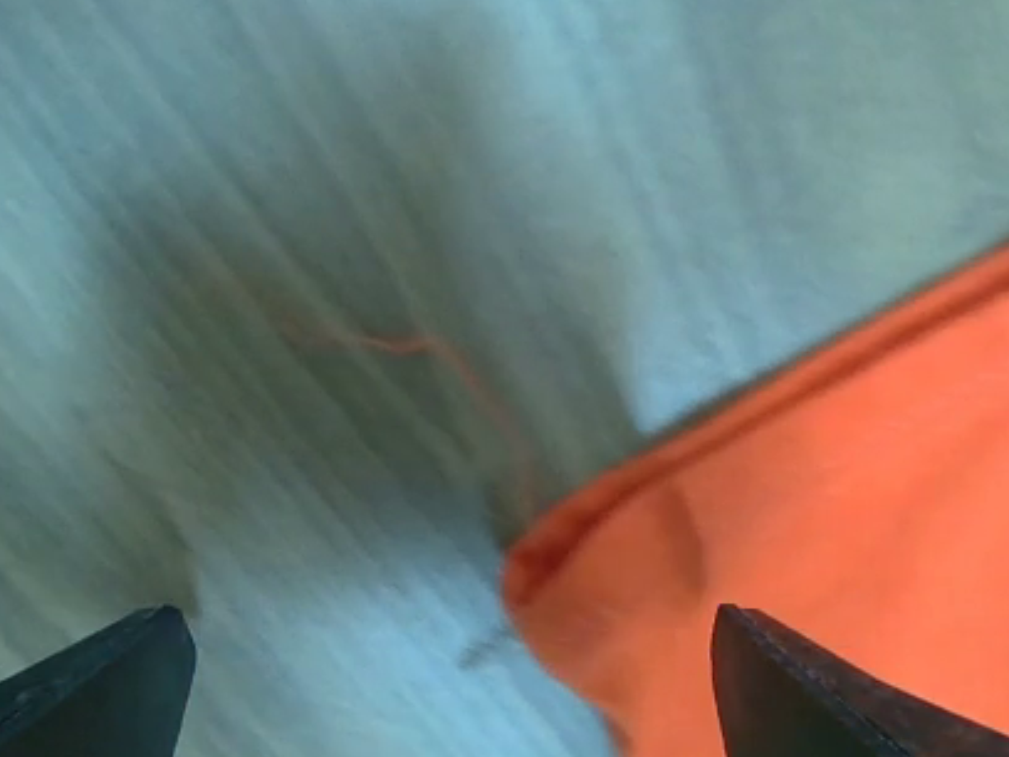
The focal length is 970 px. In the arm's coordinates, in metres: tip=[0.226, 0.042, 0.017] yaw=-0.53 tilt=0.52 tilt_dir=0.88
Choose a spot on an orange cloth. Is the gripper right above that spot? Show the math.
Orange cloth: pixel (1005, 496)
Going straight down, the gripper lands at: (444, 595)
Offset right in the picture: about 0.095 m
Offset up in the picture: about 0.014 m
Picture right, in the arm's axes = (cos(yaw), sin(yaw)) = (cos(-0.53), sin(-0.53)) = (0.863, -0.506)
Picture up, in the arm's axes = (-sin(yaw), cos(yaw)) = (0.506, 0.863)
Move = offset right * picture right + offset up * picture up = 0.095 * (0.863, -0.506) + 0.014 * (0.506, 0.863) = (0.089, -0.036) m
Target = tip + move = (0.226, 0.042) + (0.089, -0.036) = (0.315, 0.006) m
Distance to move = sqrt(0.089^2 + (-0.036)^2) = 0.096 m
Lined up (within 0.02 m)? 0.096 >= 0.02, so no
